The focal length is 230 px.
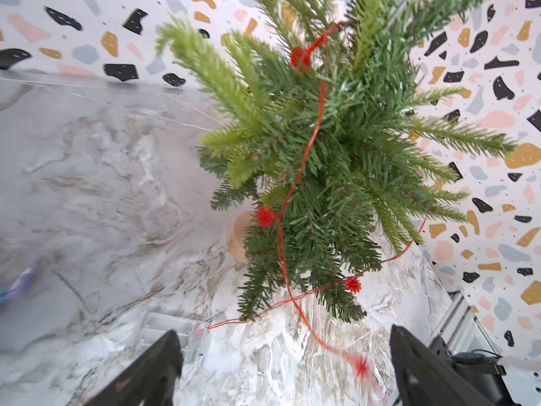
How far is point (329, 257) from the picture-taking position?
21.7 centimetres

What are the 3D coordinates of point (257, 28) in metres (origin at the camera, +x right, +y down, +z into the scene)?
(-0.028, -0.371, 0.536)

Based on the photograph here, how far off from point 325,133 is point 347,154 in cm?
3.1

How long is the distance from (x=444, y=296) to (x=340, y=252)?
1.998 feet

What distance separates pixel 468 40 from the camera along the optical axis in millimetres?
552

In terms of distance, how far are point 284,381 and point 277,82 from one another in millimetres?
380

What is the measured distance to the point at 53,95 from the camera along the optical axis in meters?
0.41

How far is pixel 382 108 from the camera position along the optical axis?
181 mm

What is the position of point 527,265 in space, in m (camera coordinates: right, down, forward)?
(0.657, 0.149, 0.527)

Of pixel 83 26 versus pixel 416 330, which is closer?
pixel 83 26

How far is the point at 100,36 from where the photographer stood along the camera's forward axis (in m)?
0.43

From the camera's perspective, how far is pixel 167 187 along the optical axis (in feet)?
1.36

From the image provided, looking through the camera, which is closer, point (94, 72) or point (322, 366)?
point (322, 366)

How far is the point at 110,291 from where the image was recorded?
312mm

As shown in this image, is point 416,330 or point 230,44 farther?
point 416,330

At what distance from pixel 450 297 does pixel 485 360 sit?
0.29 m

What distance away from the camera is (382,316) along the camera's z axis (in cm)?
47.7
